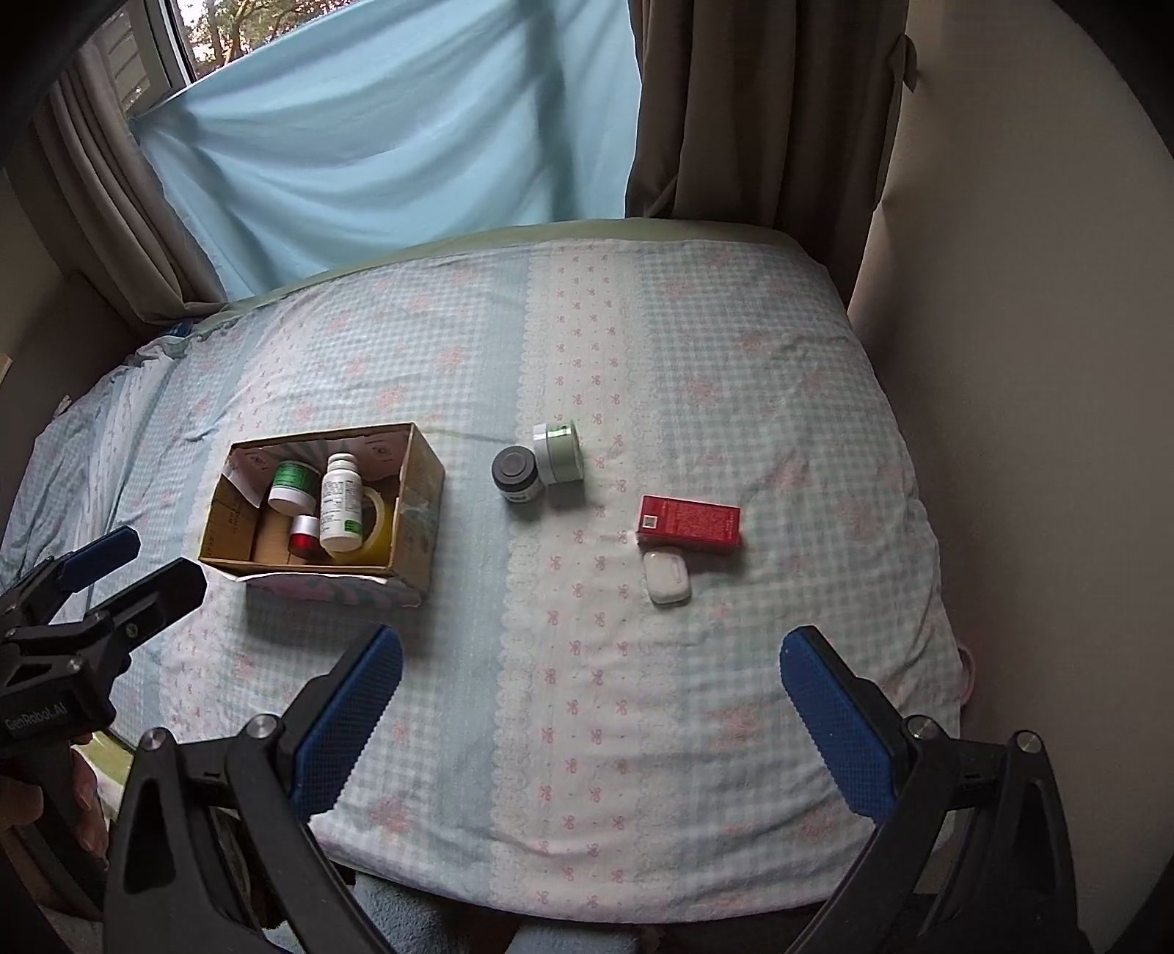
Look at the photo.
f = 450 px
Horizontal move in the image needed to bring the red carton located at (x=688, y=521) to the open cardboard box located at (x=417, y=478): left.
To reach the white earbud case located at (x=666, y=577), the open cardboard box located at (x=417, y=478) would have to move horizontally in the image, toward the right.
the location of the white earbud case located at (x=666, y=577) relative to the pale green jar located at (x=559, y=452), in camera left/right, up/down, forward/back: 109 mm to the right, 127 mm down and 22 mm back
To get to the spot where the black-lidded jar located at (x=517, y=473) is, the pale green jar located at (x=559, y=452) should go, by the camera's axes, 46 mm to the left, 21 mm down and 11 mm forward.
